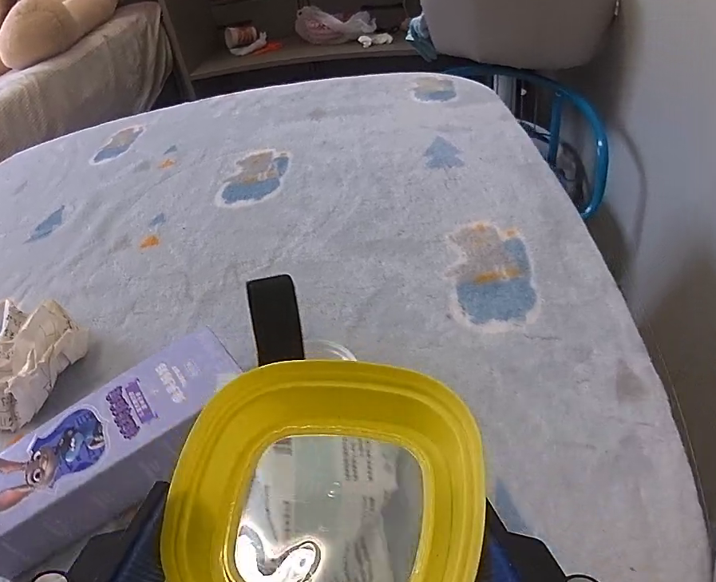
Along the camera's viewing axis, the spot at pixel column 263, row 209 is 34 cm out.
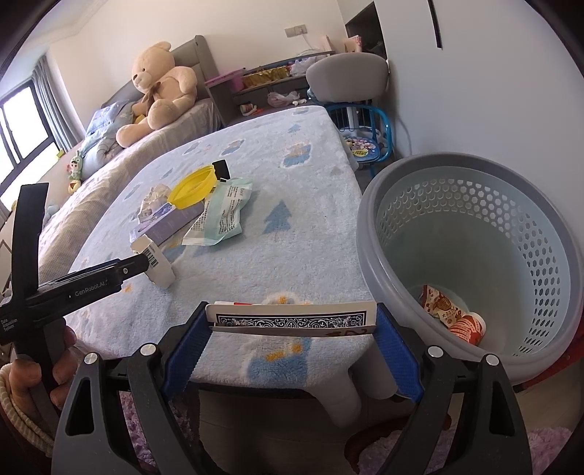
Along the camera's viewing axis, the spot at pixel column 365, row 266 is 16 cm out.
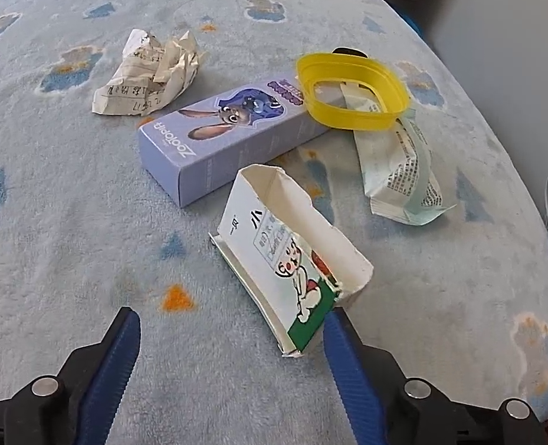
Along the camera's viewing axis, the spot at pixel column 46, row 350 is 14 cm out.
